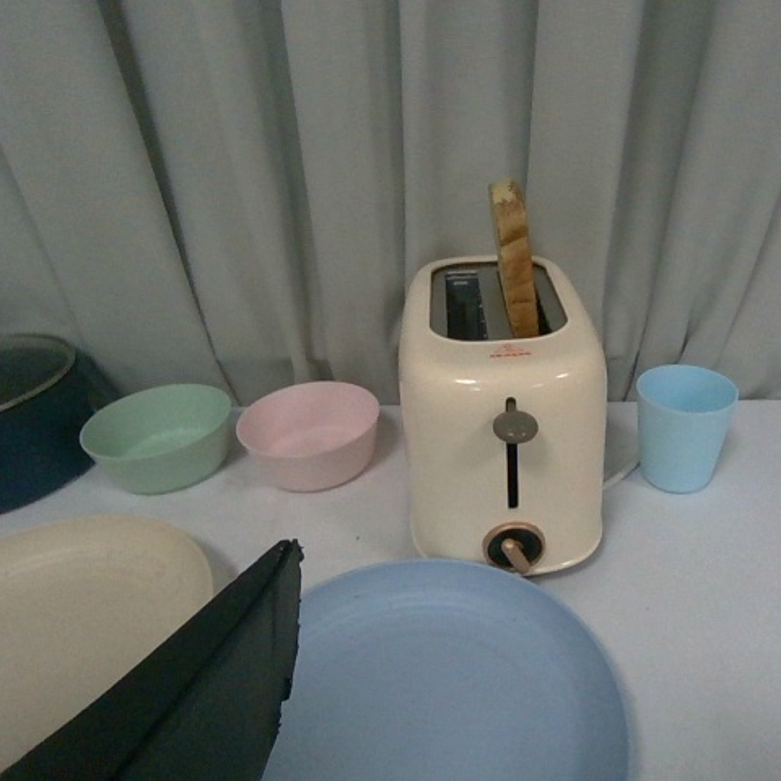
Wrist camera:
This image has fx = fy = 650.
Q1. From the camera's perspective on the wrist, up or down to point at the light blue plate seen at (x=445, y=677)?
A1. Down

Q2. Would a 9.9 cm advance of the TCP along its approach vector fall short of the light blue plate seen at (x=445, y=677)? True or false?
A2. True

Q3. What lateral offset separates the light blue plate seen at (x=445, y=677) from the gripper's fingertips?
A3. Left 3.3 cm

